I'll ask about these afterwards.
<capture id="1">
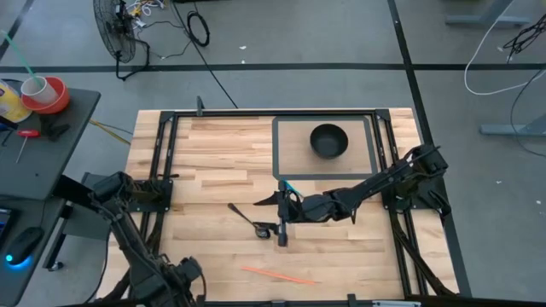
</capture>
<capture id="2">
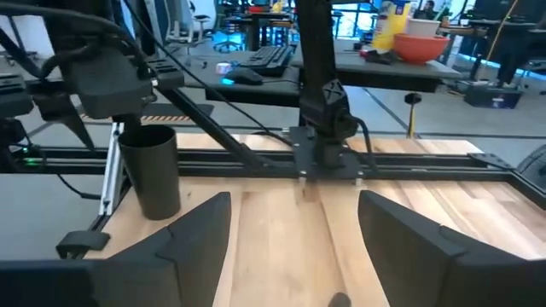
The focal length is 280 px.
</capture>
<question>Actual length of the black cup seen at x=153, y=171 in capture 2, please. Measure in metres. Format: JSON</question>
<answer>{"estimate_m": 0.142}</answer>
